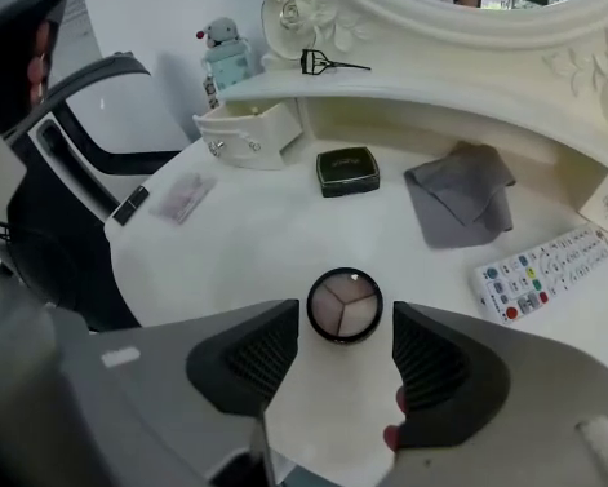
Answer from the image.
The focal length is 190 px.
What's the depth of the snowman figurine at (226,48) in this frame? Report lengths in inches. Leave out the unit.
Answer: 10.1
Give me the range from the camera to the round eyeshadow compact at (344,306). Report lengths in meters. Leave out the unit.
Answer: 0.124
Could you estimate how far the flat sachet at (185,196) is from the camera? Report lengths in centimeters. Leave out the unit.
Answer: 26.2
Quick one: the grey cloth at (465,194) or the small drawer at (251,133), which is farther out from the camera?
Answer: small drawer
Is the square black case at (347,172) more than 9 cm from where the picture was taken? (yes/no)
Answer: yes
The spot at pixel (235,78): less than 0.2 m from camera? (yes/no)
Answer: no
